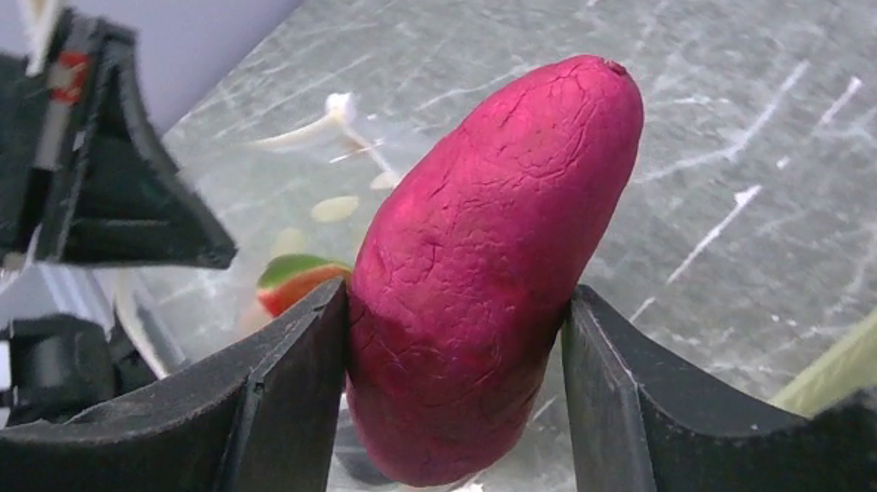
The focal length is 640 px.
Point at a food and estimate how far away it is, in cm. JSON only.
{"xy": [488, 226], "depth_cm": 11.9}
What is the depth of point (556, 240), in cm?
12.1
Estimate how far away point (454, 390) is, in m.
0.129
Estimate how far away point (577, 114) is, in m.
0.115
